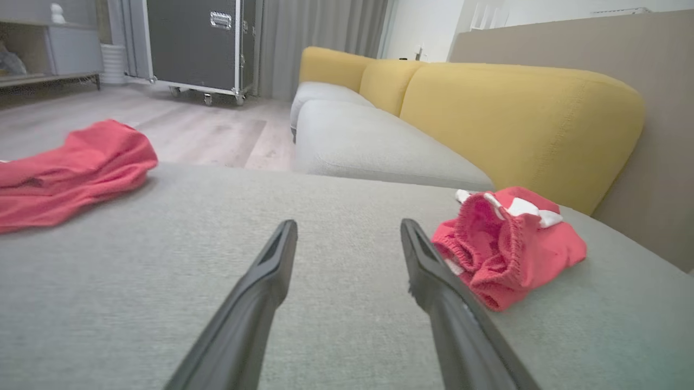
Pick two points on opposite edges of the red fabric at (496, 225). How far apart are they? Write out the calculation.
Real size ≈ 11.0 cm
Edge pixels: (473, 194), (540, 285)
Size in the image = √((540 - 473)² + (285 - 194)²) = 113 px
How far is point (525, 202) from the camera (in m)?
0.31
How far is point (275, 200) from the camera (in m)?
0.34
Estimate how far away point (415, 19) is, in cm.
233.8
